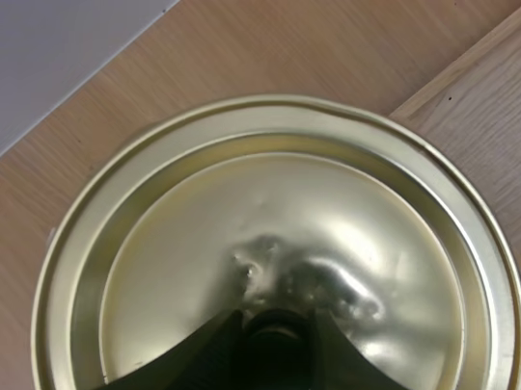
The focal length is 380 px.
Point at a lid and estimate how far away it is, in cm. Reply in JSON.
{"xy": [256, 202], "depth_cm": 13.6}
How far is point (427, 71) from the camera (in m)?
0.237
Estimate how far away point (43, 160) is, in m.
0.242
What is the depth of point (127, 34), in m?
0.235
